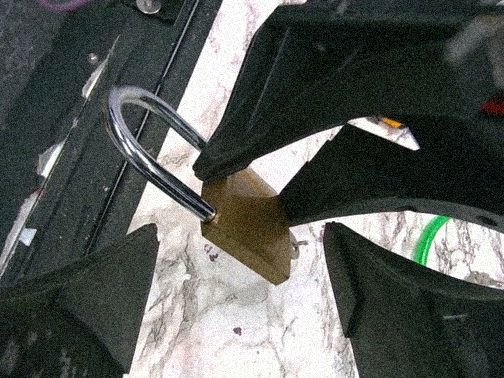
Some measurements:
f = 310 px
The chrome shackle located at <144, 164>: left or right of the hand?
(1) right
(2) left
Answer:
(2)
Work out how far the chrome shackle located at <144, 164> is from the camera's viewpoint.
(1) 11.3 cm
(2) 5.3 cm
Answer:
(1)
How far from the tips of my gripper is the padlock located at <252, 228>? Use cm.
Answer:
0.8 cm
